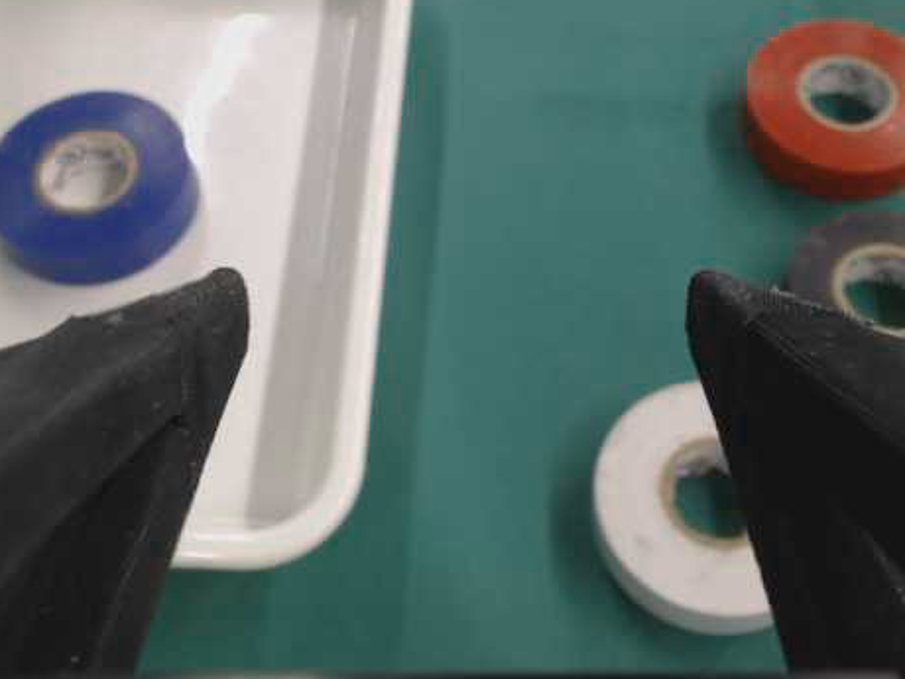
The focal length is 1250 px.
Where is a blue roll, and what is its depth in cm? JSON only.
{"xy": [91, 180], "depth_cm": 47.1}
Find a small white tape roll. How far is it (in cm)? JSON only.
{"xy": [697, 581], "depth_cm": 37.3}
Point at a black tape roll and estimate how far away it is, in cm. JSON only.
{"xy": [886, 256], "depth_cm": 43.5}
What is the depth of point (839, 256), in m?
0.435
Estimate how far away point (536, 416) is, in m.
0.425
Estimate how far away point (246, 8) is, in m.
0.532
